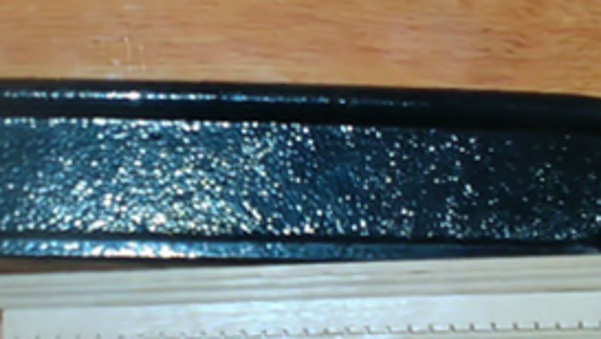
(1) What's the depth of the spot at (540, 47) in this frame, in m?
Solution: 0.275
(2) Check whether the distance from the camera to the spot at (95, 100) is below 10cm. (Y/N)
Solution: N
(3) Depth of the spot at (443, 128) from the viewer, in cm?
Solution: 25.2
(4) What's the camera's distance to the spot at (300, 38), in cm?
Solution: 26.5
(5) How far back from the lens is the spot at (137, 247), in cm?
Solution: 23.1
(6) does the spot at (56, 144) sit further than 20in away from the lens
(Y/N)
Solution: N
